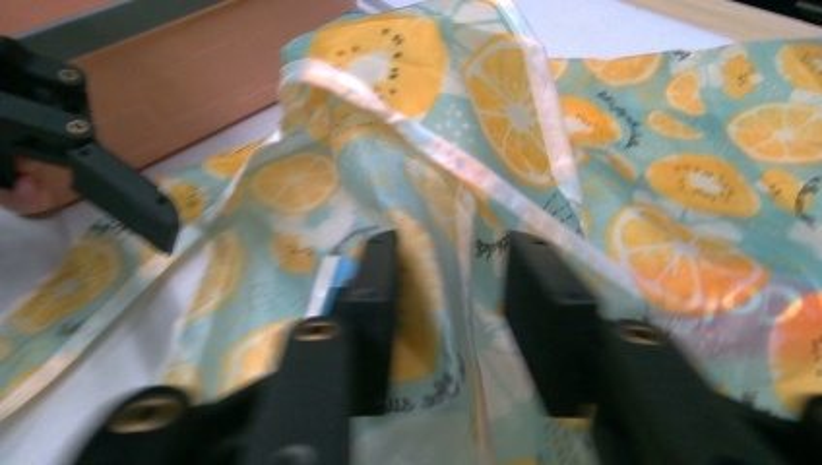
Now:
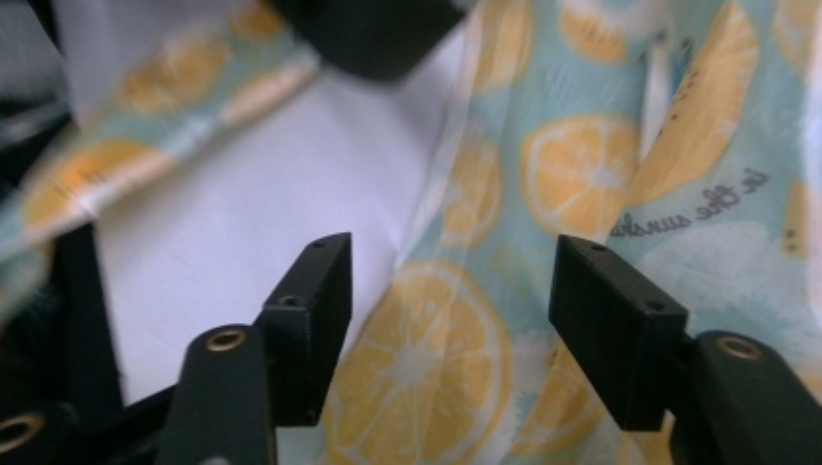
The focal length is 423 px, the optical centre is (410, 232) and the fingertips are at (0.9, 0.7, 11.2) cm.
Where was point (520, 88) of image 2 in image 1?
[227, 309]
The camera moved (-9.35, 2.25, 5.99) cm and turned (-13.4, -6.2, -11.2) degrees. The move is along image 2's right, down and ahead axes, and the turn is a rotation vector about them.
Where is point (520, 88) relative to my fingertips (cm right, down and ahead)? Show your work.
Same point in image 1: (227, 309)
Lens distortion: small
Without the rotation = (227, 309) rotated by (13.4, 6.2, 11.2) degrees = (278, 178)
Parallax in x = 278 - 520 = -242 px
Pixels from centre = 278 - 410 = -132 px
Depth = (focal length * move right - pixels from centre * move ahead) / parallax = (423 * (-9.35) - (-132) * 5.99) / (-242) = (-3955.05 - (-790.68)) / (-242) = -3164.37 / (-242) = 13.1 cm
Right of the camera = (x - centre x) * depth / focal length = (520 - 410) * 13.1 / 423 = 3.4 cm
Down from the camera = (y - centre y) * depth / focal length = (88 - 232) * 13.1 / 423 = -4.5 cm
From the fingertips = (right, down, depth) - fingertips = (3.4, -4.5, 13.1) - (0.9, 0.7, 11.2) = (2.5, -5.2, 1.9) cm
Would the fingertips close on that exact spot? no
